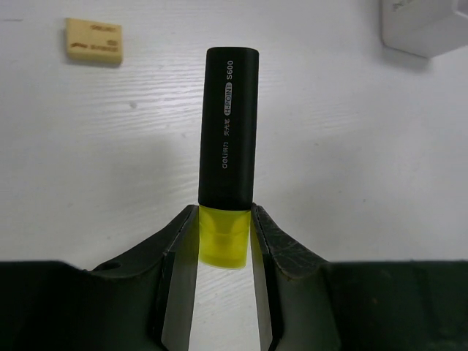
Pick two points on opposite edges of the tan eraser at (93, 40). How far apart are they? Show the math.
Physical size ≈ 2.5 cm
Edge pixels: (91, 62), (96, 21)
Size in the image = √((96 − 91)² + (62 − 21)²) = 41 px
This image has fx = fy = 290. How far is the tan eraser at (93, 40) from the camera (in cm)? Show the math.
Distance from the camera = focal length × physical size / size in the image = 290 × 2.5 / 41 = 17.7 cm
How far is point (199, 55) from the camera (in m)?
0.222
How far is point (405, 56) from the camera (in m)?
0.326
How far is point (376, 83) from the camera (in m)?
0.305
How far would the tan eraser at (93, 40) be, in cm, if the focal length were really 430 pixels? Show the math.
Distance from the camera = focal length × physical size / size in the image = 430 × 2.5 / 41 = 26.2 cm
